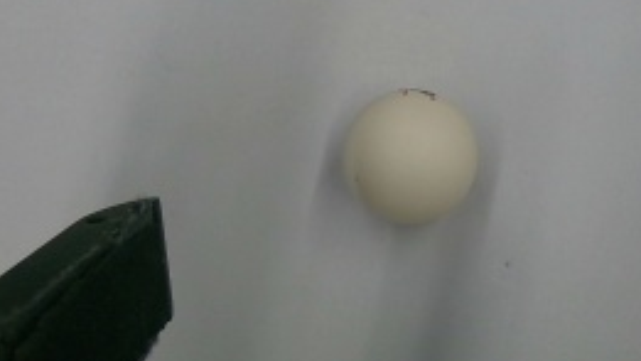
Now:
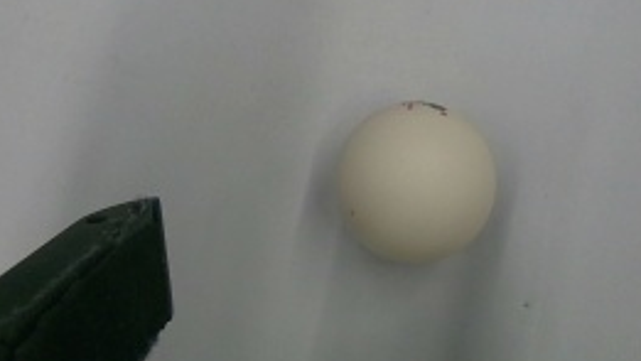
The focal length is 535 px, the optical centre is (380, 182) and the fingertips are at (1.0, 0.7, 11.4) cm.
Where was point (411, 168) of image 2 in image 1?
[403, 144]
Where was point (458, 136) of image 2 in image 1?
[444, 118]
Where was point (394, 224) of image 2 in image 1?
[387, 192]
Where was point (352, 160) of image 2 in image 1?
[353, 141]
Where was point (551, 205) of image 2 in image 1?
[530, 180]
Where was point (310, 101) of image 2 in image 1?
[323, 93]
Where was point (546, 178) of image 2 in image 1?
[526, 157]
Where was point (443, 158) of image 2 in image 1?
[429, 136]
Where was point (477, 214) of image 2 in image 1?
[460, 184]
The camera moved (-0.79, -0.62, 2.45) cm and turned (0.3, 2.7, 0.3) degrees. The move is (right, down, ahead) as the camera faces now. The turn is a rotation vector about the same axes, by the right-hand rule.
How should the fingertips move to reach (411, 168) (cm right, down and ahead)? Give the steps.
In image 1: (403, 144)
Lens distortion: small
Without the rotation = (403, 144) rotated by (-0.3, -2.7, -0.3) degrees = (378, 147)
Disparity in x = 378 - 411 = -33 px
Pixels from centre = 378 - 380 = -2 px
Depth = (focal length · move right - pixels from centre · move ahead) / disparity = (535 · (-0.79) - (-2) · 2.45) / (-33) = (-422.65 - (-4.9)) / (-33) = -417.75 / (-33) = 12.7 cm
Right of the camera = (x - centre x) · depth / focal length = (411 - 380) · 12.7 / 535 = 0.7 cm
Down from the camera = (y - centre y) · depth / focal length = (168 - 182) · 12.7 / 535 = -0.3 cm
Offset = (right, down, depth) - fingertips = (0.7, -0.3, 12.7) - (1.0, 0.7, 11.4) = (-0.3, -1.0, 1.3) cm
Between the fingers? no
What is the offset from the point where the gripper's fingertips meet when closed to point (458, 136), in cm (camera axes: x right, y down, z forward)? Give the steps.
In image 1: (444, 118)
Lens distortion: small
Without the rotation = (444, 118) rotated by (-0.3, -2.7, -0.3) degrees = (418, 121)
Disparity in x = 418 - 458 = -40 px
Pixels from centre = 418 - 380 = 38 px
Depth = (focal length · move right - pixels from centre · move ahead) / disparity = (535 · (-0.79) - 38 · 2.45) / (-40) = (-422.65 - 93.1) / (-40) = -515.75 / (-40) = 12.9 cm
Right of the camera = (x - centre x) · depth / focal length = (458 - 380) · 12.9 / 535 = 1.9 cm
Down from the camera = (y - centre y) · depth / focal length = (136 - 182) · 12.9 / 535 = -1.1 cm
Offset = (right, down, depth) - fingertips = (1.9, -1.1, 12.9) - (1.0, 0.7, 11.4) = (0.9, -1.8, 1.5) cm
Between the fingers? no
